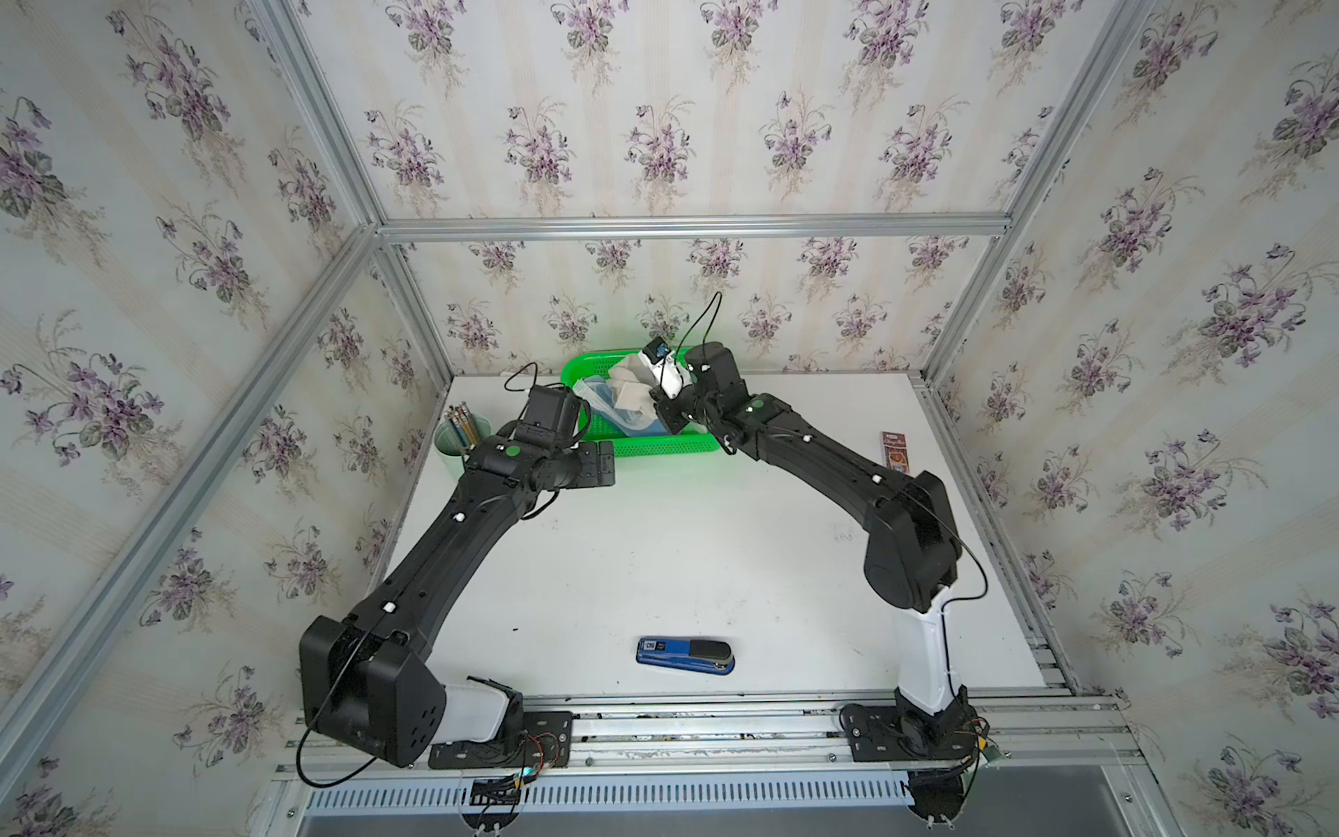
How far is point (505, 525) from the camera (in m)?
0.53
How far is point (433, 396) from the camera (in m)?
1.22
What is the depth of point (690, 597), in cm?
88.6
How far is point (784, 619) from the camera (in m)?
0.86
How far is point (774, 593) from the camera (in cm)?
88.7
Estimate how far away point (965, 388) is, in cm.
118.8
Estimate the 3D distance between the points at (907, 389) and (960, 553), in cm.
73.2
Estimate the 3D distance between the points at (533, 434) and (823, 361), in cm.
85.5
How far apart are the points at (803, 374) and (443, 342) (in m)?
0.86
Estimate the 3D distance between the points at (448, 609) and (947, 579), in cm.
51.2
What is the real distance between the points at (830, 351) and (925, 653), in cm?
78.5
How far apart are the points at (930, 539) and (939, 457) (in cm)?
60.8
